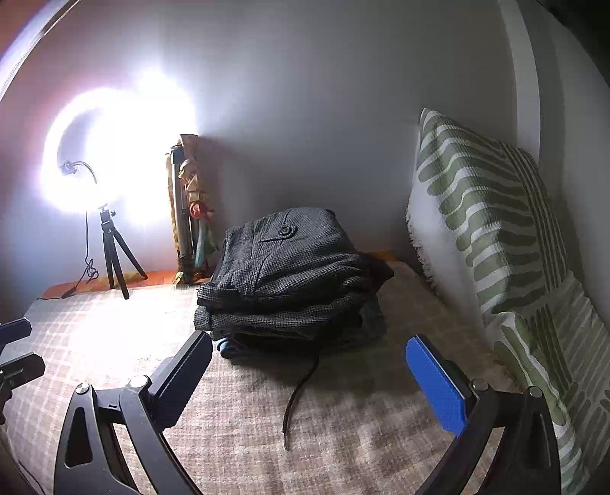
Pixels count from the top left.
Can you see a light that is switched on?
Yes, a light is glowing brightly on the left.

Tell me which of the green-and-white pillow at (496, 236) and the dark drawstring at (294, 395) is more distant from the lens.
The green-and-white pillow.

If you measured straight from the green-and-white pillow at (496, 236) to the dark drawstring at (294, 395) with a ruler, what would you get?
464 mm.

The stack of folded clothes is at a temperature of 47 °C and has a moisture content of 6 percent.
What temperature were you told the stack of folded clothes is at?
47 °C

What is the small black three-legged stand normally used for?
A tripod is normally used to hold a camera, phone or light steady.

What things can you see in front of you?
I can see a stack of folded clothes, a bright ring light, a small black tripod, a bundle of long thin items against the wall, and green-and-white patterned fabric on a checked cloth.

